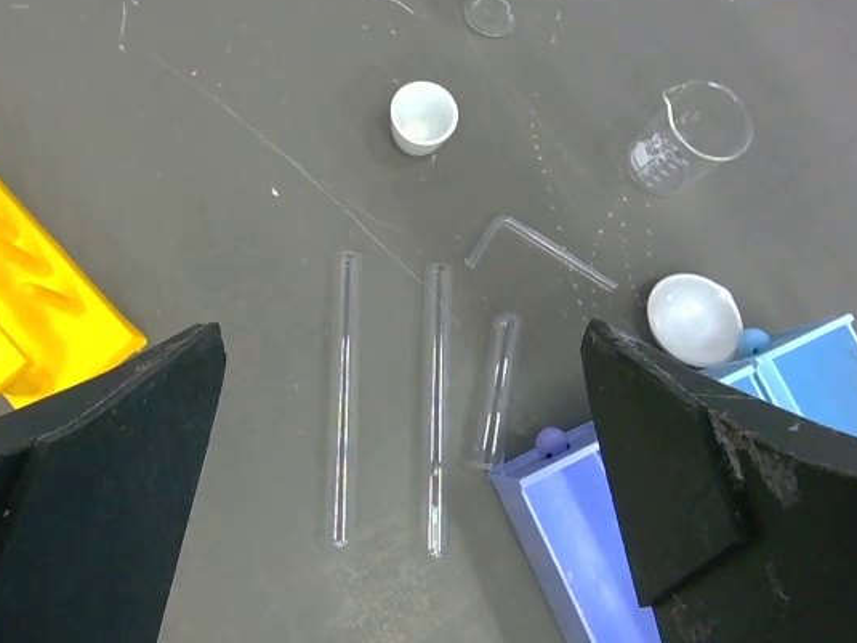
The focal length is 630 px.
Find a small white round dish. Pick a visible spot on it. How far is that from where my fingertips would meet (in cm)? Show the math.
Where the fingertips would meet: pixel (399, 339), depth ≈ 14.9 cm
Small white round dish: pixel (696, 321), depth ≈ 41.6 cm
Ahead = object depth - fingertip depth = 41.6 - 14.9 = 26.7 cm
Right of the fingertips ≈ 19.9 cm
Down from the fingertips ≈ 2.2 cm
Total distance = sqrt(ahead^2 + right^2 + down^2) = sqrt(26.7^2 + 19.9^2 + 2.2^2) = 33.4 cm
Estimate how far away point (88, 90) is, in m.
0.428
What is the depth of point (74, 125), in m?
0.419
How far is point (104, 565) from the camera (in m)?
0.092
